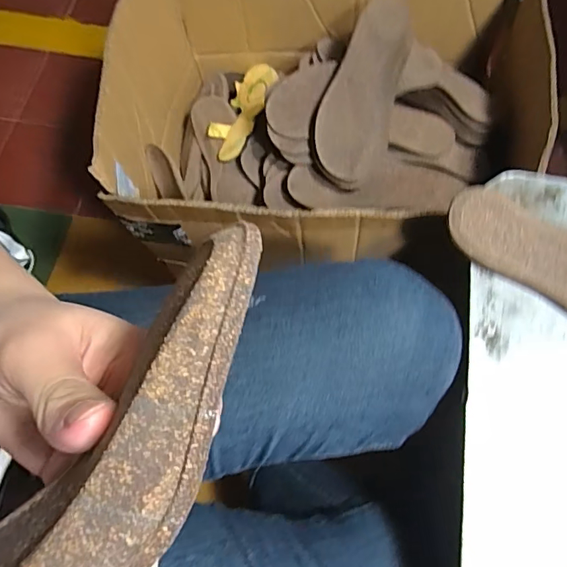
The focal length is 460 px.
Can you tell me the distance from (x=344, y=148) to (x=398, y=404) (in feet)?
1.343

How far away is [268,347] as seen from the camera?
0.298 m

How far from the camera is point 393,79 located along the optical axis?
609mm

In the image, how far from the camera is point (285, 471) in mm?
570

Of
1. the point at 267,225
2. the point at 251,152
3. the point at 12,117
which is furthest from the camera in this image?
the point at 12,117

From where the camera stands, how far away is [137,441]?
11.8 cm

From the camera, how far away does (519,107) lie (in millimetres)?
769

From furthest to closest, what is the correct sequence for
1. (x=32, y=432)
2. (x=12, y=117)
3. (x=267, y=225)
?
(x=12, y=117)
(x=267, y=225)
(x=32, y=432)

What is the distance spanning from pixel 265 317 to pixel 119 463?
191 mm

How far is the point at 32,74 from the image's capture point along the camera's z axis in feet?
3.822

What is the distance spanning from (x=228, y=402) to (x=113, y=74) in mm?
440

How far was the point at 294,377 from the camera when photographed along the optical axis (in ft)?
0.963

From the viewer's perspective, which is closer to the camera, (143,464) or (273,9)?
(143,464)

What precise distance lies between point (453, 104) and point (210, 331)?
637 millimetres

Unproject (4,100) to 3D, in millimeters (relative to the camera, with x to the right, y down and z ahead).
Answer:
(-612, -403, 1137)

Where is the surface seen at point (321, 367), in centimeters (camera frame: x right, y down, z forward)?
(2.5, 5.4, 28.8)

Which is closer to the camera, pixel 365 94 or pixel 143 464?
pixel 143 464

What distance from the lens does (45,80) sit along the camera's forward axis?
45.34 inches

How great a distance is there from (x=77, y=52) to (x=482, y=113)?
0.983 m

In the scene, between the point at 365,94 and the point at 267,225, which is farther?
the point at 365,94

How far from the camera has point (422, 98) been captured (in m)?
0.646

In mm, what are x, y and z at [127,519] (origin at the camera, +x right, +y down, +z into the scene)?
(-37, 58, 114)

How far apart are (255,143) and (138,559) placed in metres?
0.639
